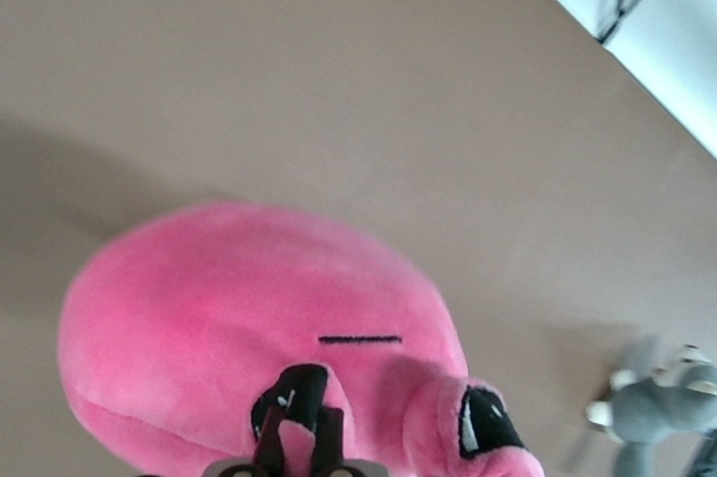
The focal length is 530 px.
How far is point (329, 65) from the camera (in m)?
0.536
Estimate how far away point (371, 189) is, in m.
0.597
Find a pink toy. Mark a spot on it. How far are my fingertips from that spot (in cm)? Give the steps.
Where the fingertips would meet: pixel (304, 457), depth ≈ 16.4 cm
Pink toy: pixel (187, 318), depth ≈ 23.1 cm
Ahead = object depth − fingertip depth = 23.1 − 16.4 = 6.7 cm
Right of the fingertips ≈ -5.6 cm
Down from the fingertips ≈ -3.7 cm
Total distance = √(ahead² + right² + down²) = √(6.7² + (-5.6)² + (-3.7)²) = 9.5 cm
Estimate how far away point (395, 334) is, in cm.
22.8
